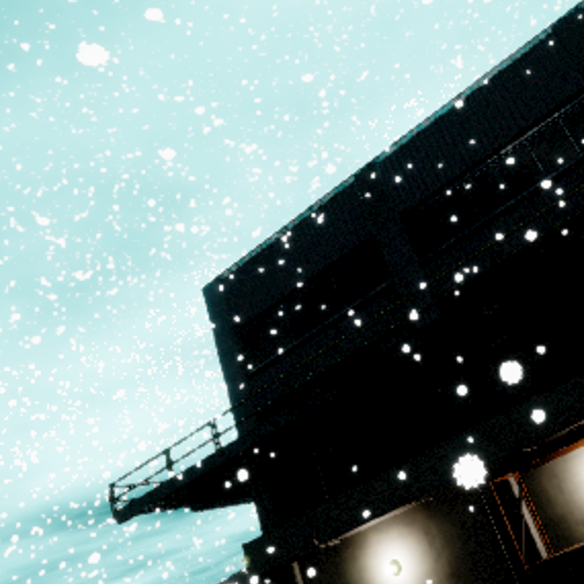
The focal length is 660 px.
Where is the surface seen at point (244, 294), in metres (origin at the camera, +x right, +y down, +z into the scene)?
(-1.62, -0.06, 25.28)

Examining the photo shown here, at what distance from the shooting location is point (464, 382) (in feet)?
60.7

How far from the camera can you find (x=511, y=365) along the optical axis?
3.92 meters

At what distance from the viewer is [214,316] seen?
85.0ft

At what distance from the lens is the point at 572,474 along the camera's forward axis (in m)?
16.4

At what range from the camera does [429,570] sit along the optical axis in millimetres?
18755

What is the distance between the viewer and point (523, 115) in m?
18.5

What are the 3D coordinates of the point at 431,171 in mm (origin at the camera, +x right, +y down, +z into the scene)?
(4538, -3948, 20418)

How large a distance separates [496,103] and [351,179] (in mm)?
5663

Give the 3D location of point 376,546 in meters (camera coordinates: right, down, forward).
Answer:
(2.61, 7.36, 20.01)

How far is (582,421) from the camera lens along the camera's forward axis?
15.1 metres

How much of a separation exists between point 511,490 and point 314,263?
32.7ft

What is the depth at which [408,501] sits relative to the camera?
707 inches

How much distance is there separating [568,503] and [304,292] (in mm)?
10971

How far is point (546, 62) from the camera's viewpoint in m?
18.2
